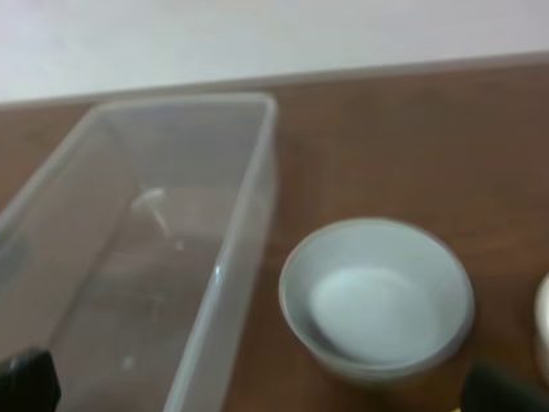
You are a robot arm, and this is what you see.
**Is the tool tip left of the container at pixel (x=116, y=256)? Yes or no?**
no

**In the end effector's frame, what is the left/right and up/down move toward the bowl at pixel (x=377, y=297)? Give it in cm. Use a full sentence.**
The in-plane displacement from the gripper axis to the bowl at pixel (x=377, y=297) amounts to 9.3 cm to the right and 10.7 cm down.

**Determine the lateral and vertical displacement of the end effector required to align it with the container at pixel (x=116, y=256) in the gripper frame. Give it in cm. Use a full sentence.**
The alignment correction needed for the container at pixel (x=116, y=256) in the end effector's frame is 13.3 cm to the left and 11.8 cm down.

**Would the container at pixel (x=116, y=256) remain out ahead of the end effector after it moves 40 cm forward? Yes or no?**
no

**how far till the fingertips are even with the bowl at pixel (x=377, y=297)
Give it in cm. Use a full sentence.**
For the fingertips to be even with the bowl at pixel (x=377, y=297), the arm must advance 20.0 cm.

